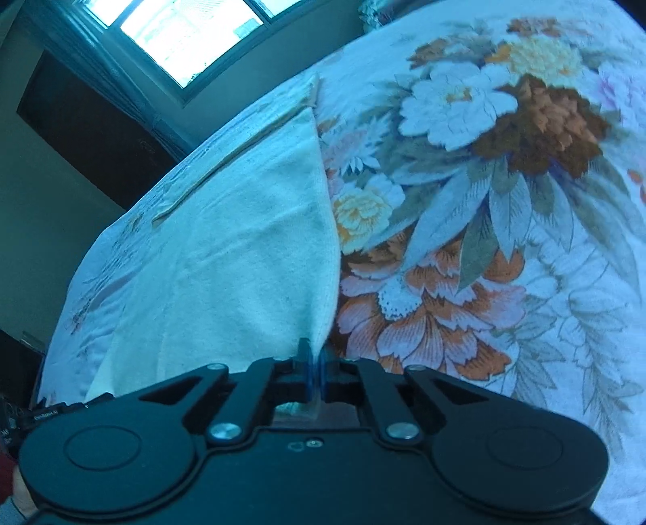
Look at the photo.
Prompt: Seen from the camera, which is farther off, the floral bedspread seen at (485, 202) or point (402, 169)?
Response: point (402, 169)

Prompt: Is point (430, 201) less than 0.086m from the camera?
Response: no

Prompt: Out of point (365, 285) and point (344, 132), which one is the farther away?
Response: point (344, 132)

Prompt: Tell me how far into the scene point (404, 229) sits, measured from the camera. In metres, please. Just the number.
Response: 0.179

